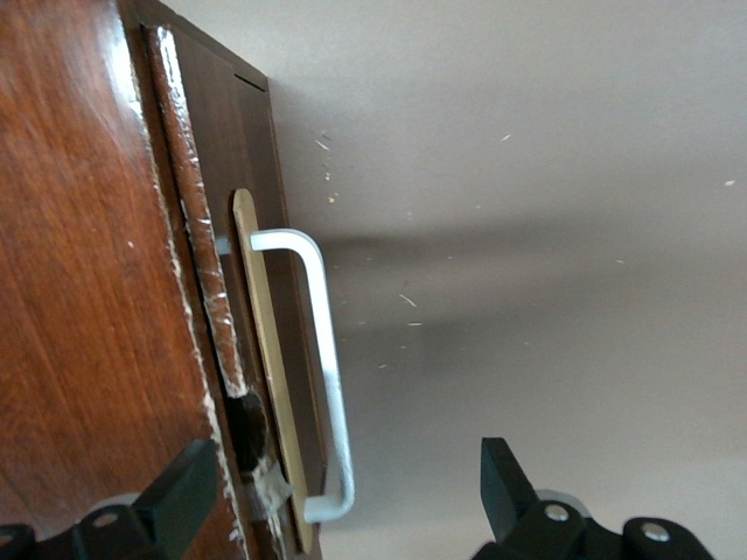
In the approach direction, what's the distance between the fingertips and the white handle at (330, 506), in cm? Approx. 7.9 centimetres.
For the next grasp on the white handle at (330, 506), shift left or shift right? Left.
